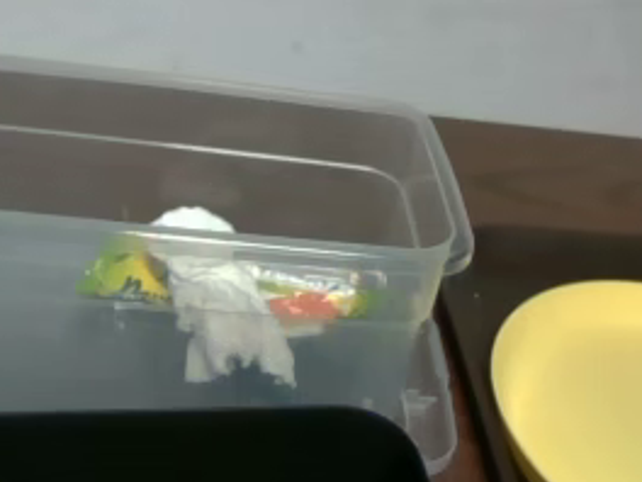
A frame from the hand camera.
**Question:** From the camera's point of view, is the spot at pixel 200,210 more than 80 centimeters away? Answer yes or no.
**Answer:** no

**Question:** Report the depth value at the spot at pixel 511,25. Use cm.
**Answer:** Roughly 57.8 centimeters from the viewpoint.

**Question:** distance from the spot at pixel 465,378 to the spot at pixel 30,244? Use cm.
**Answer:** They're about 19.8 centimeters apart.

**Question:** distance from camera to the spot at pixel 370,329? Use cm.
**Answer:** It's roughly 27.5 centimeters from the lens.

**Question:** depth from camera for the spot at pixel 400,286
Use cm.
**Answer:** It's roughly 26.3 centimeters from the lens.

